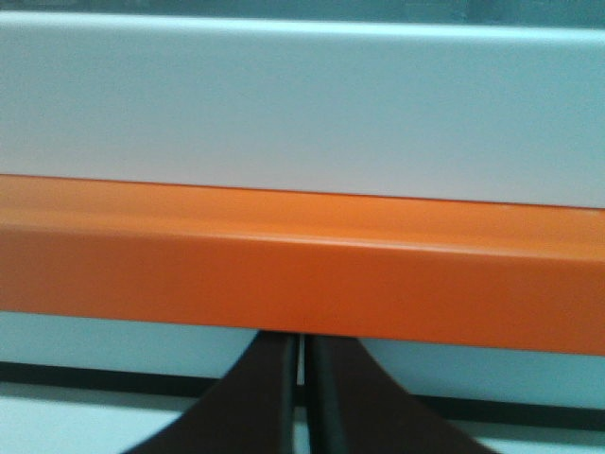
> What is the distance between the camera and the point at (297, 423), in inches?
5.3 inches
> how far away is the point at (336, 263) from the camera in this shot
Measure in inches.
3.4 inches
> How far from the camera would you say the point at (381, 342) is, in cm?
12.3 centimeters
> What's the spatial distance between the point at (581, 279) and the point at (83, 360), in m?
0.129 meters
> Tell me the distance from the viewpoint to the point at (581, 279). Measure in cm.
8.4 centimeters
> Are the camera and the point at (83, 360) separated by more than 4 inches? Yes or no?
yes
